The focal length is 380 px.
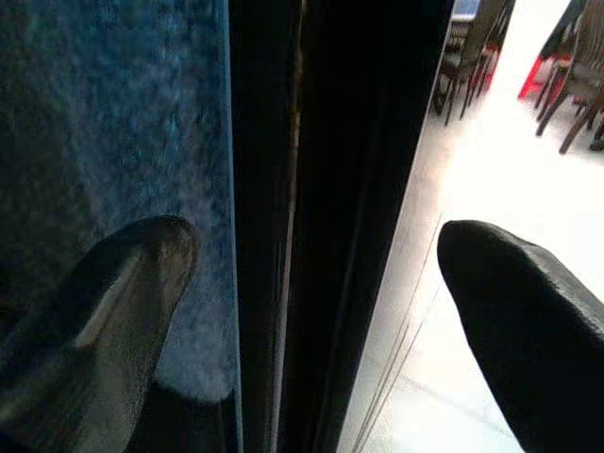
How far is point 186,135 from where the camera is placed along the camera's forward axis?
0.09 m

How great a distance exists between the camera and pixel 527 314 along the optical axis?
0.07 metres

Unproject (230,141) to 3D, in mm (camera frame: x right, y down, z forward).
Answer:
(-18, -20, 94)

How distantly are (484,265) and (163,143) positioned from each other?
82 mm

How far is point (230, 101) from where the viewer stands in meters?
0.09

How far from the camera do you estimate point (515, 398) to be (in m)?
0.07

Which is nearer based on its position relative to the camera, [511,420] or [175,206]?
[511,420]

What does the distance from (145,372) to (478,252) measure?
0.256 feet

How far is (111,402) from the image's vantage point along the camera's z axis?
0.06 metres

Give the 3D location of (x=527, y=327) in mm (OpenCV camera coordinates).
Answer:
(41, 19, 70)

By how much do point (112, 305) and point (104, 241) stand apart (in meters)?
0.02

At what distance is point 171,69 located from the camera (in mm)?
89

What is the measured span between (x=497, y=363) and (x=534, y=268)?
0.02 m

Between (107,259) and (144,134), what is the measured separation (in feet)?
0.13

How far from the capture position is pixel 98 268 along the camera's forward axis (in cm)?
6.4

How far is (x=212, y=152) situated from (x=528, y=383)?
0.08 m

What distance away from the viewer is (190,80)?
8.8 centimetres

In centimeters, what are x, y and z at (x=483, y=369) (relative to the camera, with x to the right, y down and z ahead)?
(4.1, 3.3, 8.7)

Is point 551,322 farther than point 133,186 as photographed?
No

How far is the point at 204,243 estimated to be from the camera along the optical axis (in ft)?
0.37

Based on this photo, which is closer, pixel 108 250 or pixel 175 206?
pixel 108 250
